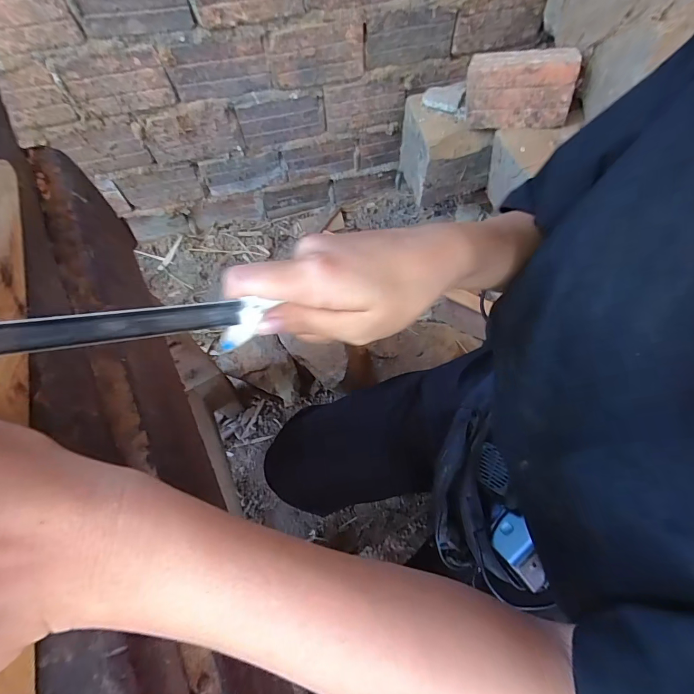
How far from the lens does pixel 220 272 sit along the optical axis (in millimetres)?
986

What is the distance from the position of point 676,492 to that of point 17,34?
0.96 m

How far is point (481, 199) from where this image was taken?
100.7 cm

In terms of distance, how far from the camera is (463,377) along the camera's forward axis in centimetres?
47.9

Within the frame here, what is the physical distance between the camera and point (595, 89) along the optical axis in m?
0.64

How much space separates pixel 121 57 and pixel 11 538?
0.82 metres

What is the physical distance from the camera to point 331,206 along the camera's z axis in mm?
1028

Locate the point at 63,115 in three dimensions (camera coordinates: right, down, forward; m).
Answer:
(-0.520, -0.425, 0.718)

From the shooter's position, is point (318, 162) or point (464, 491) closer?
point (464, 491)

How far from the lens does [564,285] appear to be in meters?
0.24

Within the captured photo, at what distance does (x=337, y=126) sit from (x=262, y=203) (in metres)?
0.27

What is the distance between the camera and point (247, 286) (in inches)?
7.20

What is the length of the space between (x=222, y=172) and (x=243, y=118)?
0.14m

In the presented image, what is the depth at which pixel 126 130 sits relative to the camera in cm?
76.4

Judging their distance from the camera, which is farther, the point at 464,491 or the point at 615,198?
the point at 464,491

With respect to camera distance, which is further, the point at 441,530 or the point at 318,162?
the point at 318,162

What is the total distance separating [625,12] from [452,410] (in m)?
0.65

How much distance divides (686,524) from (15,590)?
0.26 metres

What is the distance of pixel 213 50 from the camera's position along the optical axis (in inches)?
26.70

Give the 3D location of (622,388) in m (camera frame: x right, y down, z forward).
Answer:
(0.154, 0.023, 0.219)

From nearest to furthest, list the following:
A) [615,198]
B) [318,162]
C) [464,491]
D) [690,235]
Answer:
1. [690,235]
2. [615,198]
3. [464,491]
4. [318,162]

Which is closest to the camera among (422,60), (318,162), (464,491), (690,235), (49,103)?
(690,235)

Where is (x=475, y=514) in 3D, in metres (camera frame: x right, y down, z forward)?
(0.129, 0.168, 0.391)
